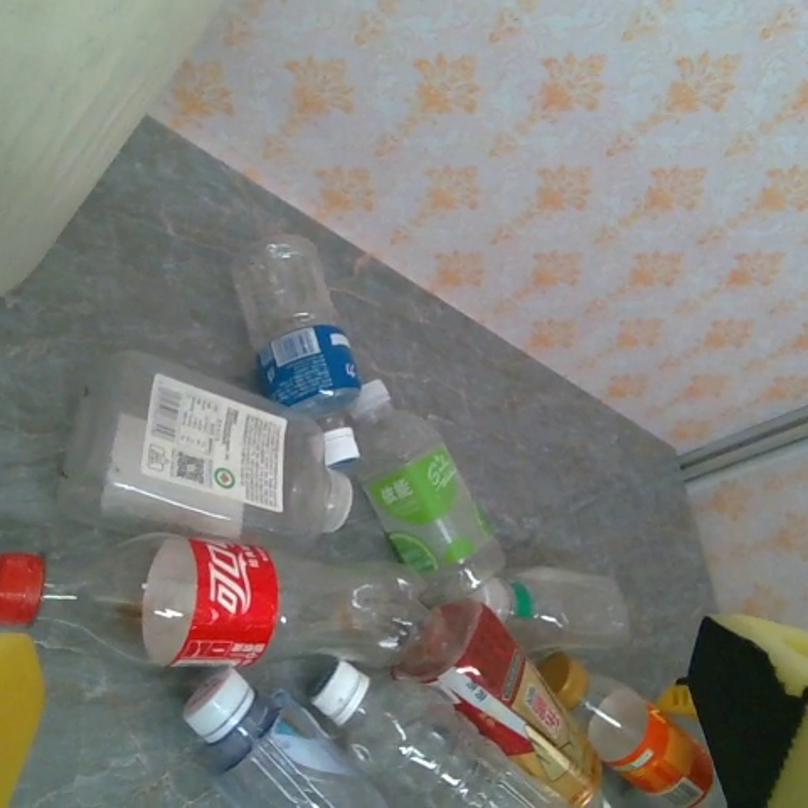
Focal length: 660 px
What depth would a depth sensor at the camera report for the white bottle at 174,446?
=> 34.3 cm, roughly.
I'm curious how long the white bottle at 174,446 is.
=> Maybe 16.4 cm.
